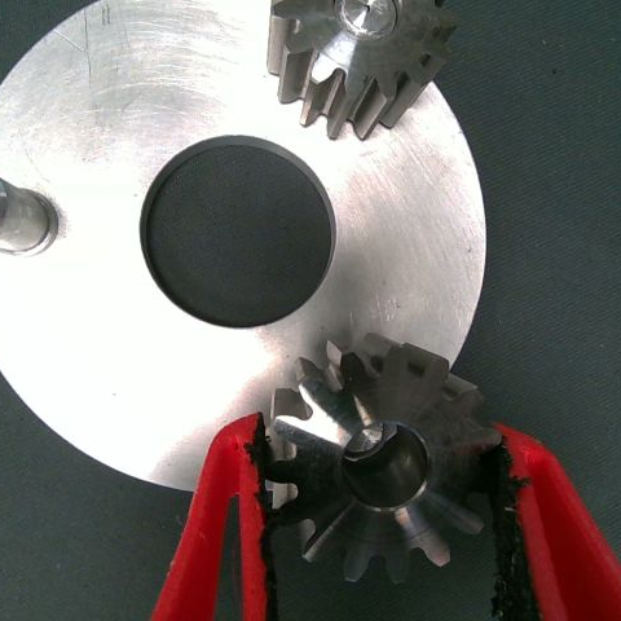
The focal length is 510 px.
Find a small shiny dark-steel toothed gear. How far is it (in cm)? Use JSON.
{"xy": [359, 58], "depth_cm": 10.6}
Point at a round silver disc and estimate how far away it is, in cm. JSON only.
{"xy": [133, 83], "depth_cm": 12.6}
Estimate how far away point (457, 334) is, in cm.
14.0
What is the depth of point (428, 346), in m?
0.139
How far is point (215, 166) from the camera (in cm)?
13.5
